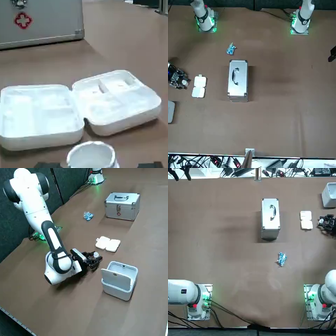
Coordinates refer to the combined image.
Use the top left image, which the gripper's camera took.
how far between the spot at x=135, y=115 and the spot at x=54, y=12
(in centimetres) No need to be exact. 36 centimetres
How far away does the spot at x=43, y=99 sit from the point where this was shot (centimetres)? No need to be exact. 30 centimetres
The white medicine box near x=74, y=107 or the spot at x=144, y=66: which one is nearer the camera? the white medicine box near x=74, y=107
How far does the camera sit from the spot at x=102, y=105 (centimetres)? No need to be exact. 27 centimetres
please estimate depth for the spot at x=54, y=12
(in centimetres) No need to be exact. 54 centimetres
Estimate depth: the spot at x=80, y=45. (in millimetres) 550 millimetres
